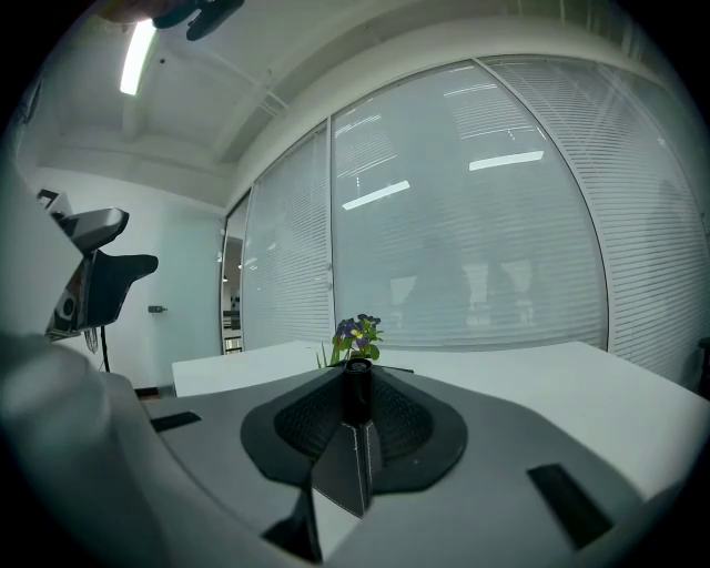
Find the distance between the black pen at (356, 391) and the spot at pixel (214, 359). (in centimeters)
roughly 66.0 cm
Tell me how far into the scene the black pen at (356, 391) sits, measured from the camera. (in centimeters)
Roughly 9.7 cm from the viewpoint.
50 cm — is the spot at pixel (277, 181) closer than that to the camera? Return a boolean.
False
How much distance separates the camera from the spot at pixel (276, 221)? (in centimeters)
Its depth is about 111.7 cm.
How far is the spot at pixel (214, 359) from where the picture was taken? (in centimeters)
About 46.9 cm.
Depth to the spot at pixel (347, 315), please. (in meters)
Its depth is about 0.733 m.
